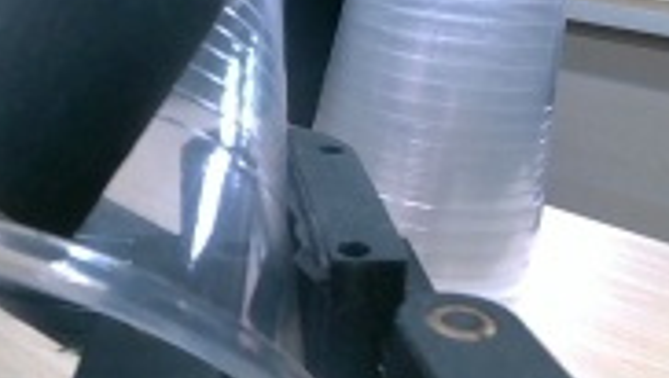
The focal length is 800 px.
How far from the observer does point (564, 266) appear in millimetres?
471

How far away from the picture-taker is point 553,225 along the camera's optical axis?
0.534 meters

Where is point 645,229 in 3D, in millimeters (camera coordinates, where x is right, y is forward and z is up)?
(531, 1522, -68)

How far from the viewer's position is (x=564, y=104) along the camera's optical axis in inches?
62.30

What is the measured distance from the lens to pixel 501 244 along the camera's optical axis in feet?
0.662

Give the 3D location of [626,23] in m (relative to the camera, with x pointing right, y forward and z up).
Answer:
(0.497, 1.486, 0.291)

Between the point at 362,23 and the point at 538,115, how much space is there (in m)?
0.047

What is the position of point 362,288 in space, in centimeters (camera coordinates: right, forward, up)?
(0.2, 8.0, -1.0)

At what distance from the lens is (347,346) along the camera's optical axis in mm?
80

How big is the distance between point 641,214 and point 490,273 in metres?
1.407

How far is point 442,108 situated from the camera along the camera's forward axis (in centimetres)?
19.0

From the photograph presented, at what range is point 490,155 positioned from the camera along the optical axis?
194 millimetres

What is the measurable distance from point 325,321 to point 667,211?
1522 mm

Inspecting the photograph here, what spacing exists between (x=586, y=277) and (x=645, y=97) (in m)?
1.122

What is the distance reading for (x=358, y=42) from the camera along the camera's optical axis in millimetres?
200

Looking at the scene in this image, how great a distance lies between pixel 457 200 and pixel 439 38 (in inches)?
1.48

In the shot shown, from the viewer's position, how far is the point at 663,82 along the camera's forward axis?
57.79 inches
